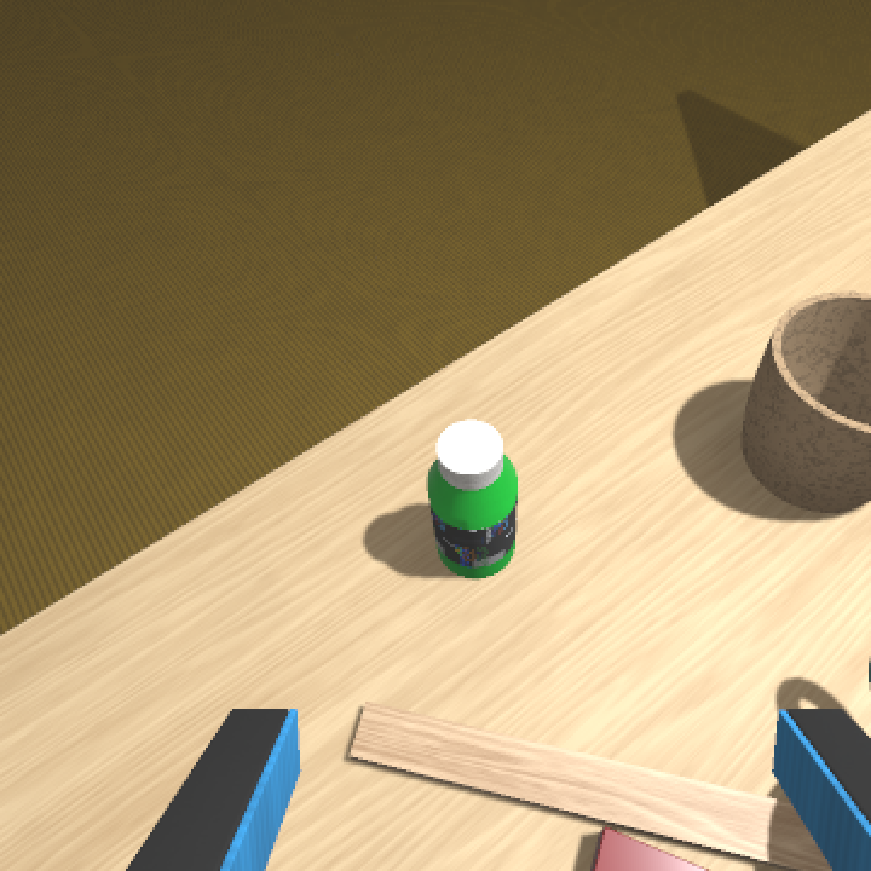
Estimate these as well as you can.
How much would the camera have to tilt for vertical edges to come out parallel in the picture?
About 54°
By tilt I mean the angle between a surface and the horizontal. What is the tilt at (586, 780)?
About 0°
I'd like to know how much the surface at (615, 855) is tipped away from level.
About 0°
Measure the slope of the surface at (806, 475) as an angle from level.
About 84°
